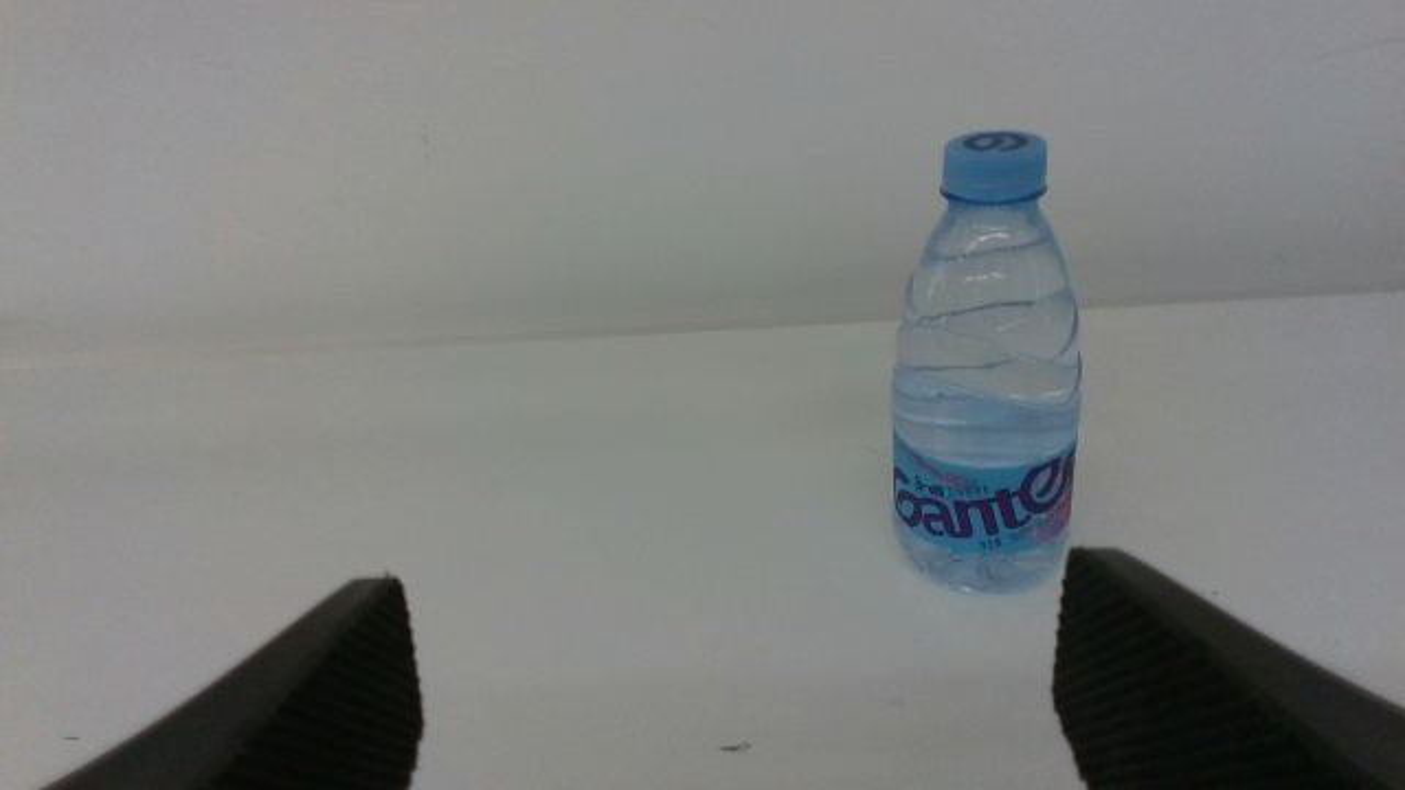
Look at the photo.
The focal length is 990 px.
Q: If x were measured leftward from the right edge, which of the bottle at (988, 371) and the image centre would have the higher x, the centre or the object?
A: the centre
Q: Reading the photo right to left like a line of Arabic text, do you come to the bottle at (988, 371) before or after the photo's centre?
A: before
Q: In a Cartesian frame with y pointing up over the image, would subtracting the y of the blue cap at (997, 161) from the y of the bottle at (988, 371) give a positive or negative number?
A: negative
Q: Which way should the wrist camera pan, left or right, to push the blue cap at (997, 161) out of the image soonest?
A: left
